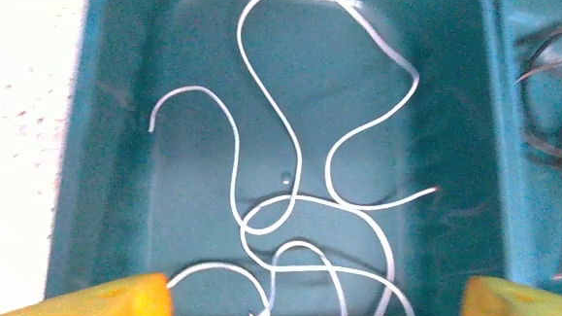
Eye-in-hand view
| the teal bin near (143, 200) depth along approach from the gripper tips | 75 millimetres |
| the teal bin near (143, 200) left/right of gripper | left |
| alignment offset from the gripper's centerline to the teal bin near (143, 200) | left by 79 millimetres, down by 23 millimetres |
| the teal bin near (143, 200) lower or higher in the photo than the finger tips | higher |
